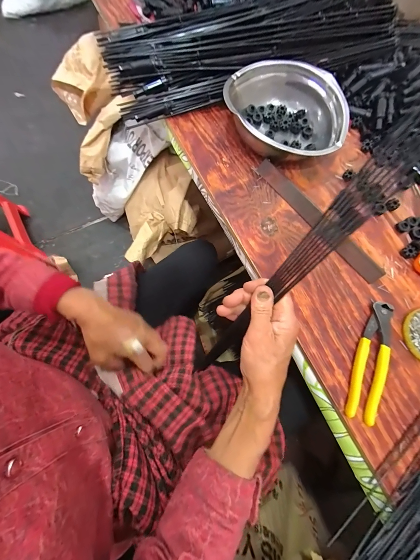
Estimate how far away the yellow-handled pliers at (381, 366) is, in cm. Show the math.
Opposite edges: (389, 303), (365, 424)
Real size across the line of sight ~ 16.9 cm
Size in pixels = sqrt((389 - 365)**2 + (424 - 303)**2) = 123 px
Focal length ~ 240 px
Depth = focal length * real size / size in pixels = 240 * 16.9 / 123 = 33.0 cm
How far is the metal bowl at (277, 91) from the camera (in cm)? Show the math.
Opposite edges: (227, 108), (349, 108)
Real size across the line of sight ~ 21.2 cm
Size in pixels = 349 - 227 = 122 px
Depth = focal length * real size / size in pixels = 240 * 21.2 / 122 = 41.7 cm
